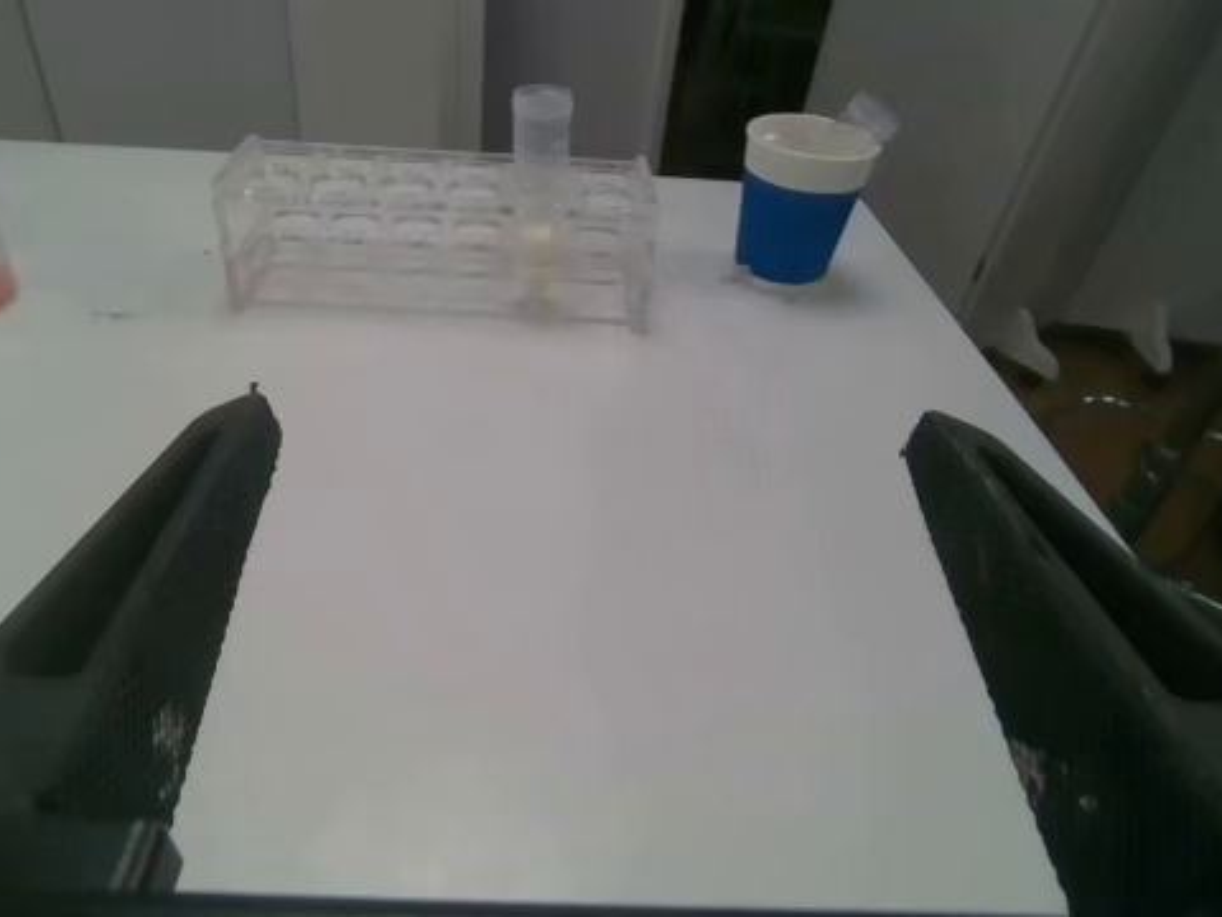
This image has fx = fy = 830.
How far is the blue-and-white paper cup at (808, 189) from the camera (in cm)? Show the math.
True size ≈ 10.2 cm
Endpoints: (800, 283), (815, 116)
Apparent size = sqrt((815 - 800)^2 + (283 - 116)^2) = 168 px
Distance = focal length * true size / apparent size = 830 * 10.2 / 168 = 50.4 cm
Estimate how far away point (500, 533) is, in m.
0.347
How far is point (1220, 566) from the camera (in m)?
1.355
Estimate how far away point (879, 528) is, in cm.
36.1
